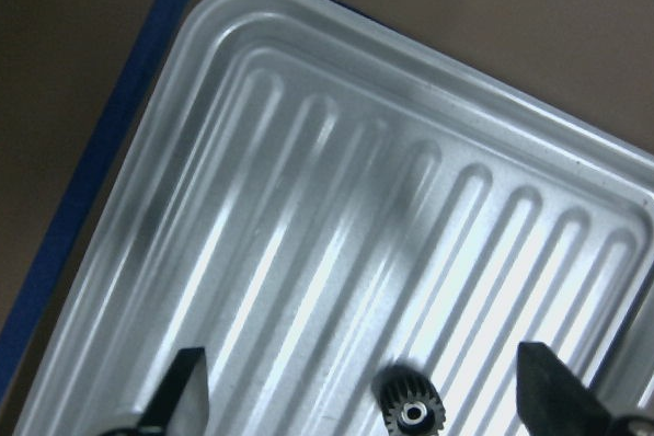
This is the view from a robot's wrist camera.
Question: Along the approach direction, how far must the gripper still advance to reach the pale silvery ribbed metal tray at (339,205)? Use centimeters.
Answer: 2.3 cm

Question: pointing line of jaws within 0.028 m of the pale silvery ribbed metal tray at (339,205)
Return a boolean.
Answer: false

